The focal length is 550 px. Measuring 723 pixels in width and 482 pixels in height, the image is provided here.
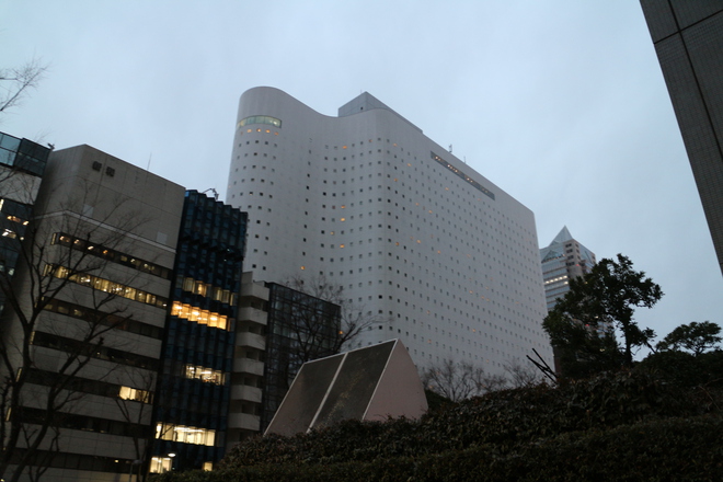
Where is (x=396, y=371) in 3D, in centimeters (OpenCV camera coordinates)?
(95, 362, 1520)

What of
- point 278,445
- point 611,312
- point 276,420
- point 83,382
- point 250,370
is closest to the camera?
point 278,445

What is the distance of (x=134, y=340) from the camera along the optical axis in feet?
149

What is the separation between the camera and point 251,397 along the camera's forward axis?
5378 centimetres

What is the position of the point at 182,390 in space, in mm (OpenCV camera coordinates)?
(-15668, 13081, 48125)

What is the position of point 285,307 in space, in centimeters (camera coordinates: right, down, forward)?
(-860, 748, 6212)

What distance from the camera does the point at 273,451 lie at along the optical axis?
14219mm

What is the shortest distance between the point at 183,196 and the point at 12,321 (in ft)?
60.2

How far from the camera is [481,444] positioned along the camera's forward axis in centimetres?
977

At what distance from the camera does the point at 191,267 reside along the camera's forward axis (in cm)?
5244

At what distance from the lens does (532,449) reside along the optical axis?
8008 millimetres

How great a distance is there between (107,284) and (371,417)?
3661 centimetres

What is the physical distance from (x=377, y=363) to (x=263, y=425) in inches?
1700

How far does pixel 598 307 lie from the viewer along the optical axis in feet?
94.7

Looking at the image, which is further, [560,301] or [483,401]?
[560,301]

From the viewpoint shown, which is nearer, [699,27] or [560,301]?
[699,27]

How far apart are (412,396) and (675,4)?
11.5 m

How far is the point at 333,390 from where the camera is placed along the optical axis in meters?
16.3

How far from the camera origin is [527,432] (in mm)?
9312

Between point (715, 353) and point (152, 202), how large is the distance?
145ft

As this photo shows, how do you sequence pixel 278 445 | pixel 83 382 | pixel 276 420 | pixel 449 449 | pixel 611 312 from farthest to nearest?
1. pixel 83 382
2. pixel 611 312
3. pixel 276 420
4. pixel 278 445
5. pixel 449 449

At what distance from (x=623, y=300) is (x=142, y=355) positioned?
36.8 m
